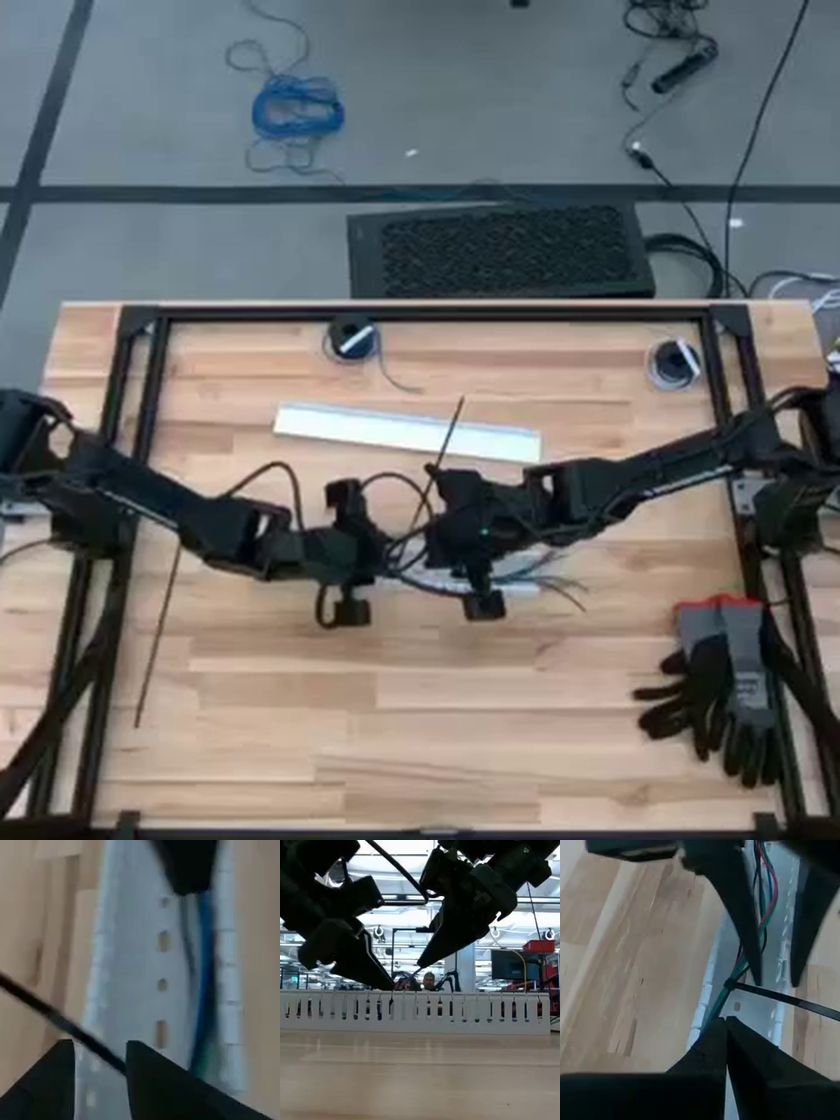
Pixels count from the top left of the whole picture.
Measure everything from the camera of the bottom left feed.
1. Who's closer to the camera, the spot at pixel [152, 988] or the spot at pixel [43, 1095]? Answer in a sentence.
The spot at pixel [43, 1095] is the nearer one.
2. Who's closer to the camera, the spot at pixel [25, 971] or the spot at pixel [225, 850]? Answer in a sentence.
The spot at pixel [25, 971] is the nearer one.
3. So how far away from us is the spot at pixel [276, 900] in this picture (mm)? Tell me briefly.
Looks like 204mm.
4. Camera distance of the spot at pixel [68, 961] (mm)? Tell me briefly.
About 195mm.
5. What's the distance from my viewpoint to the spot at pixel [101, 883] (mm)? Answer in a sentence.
The spot at pixel [101, 883] sits about 221mm away.
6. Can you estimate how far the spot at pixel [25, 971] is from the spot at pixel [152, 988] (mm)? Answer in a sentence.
My estimate is 70mm.
